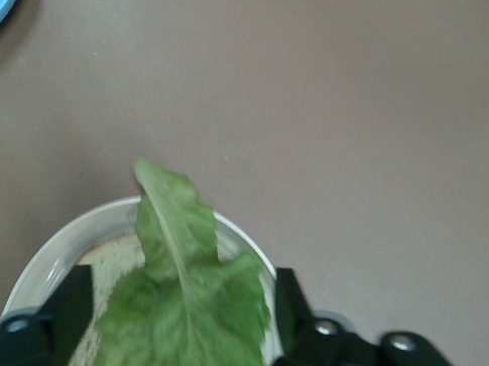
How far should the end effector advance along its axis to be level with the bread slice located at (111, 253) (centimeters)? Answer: The bread slice located at (111, 253): 11.4 cm.
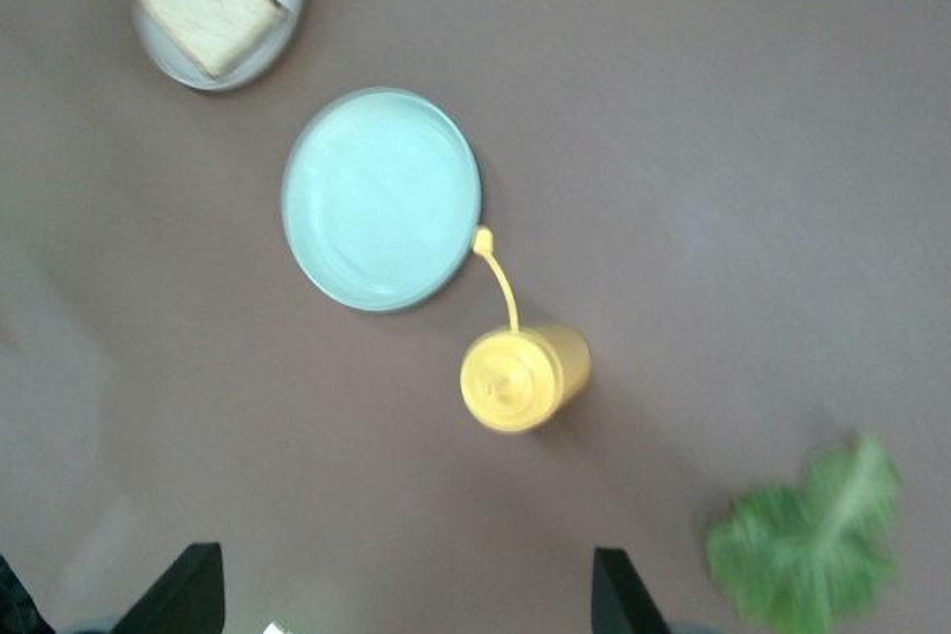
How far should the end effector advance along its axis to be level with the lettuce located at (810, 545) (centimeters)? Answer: The lettuce located at (810, 545): 28.5 cm.
